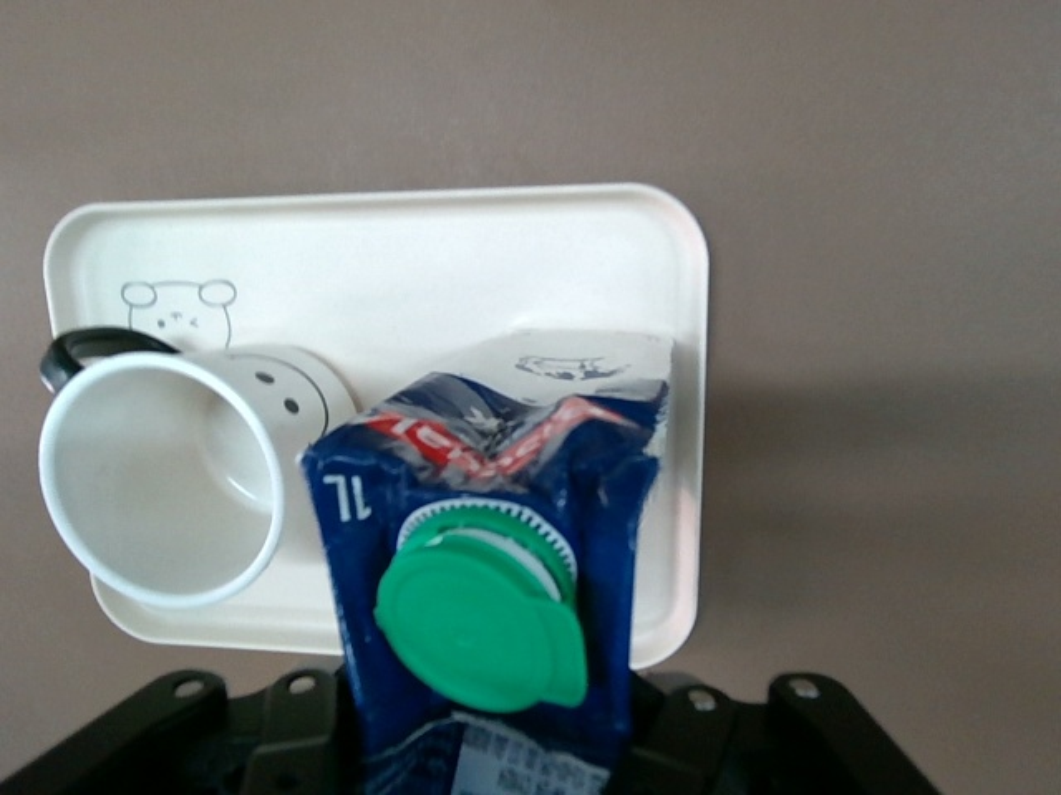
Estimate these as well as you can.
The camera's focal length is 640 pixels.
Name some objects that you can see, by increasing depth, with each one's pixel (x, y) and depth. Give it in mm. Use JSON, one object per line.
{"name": "white mug", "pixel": [173, 477], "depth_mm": 288}
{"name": "white tray", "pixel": [382, 287], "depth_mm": 295}

